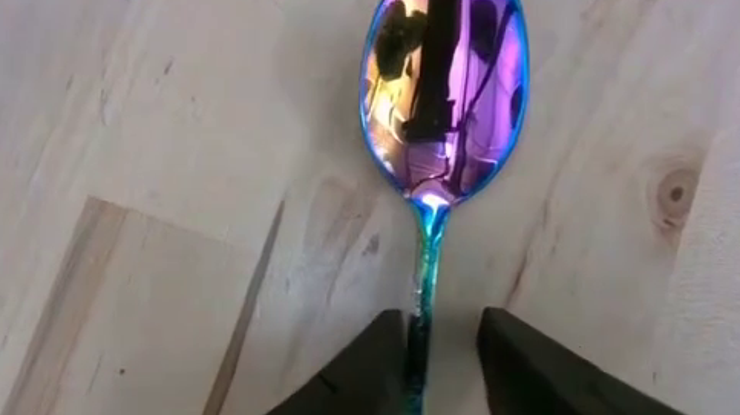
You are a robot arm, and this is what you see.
left-right and up-down from the tool axis to the iridescent spoon near (443, 80) ... 0.1 in to the left / 2.1 in up
camera range to the iridescent spoon near (443, 80) ... 3.6 in
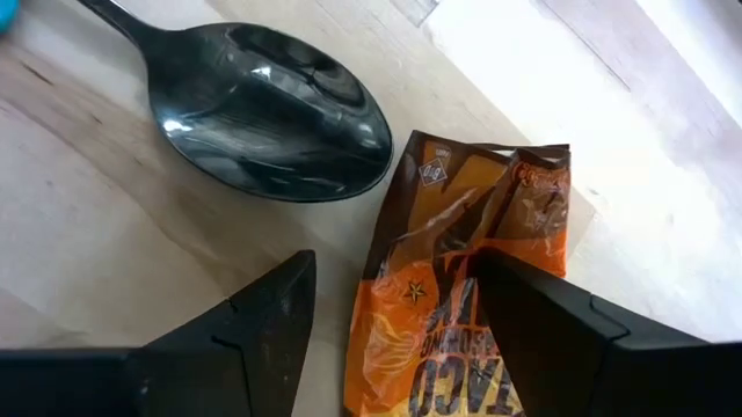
camera range to the crinkled orange snack packet near (470, 278) ... 4.1 in
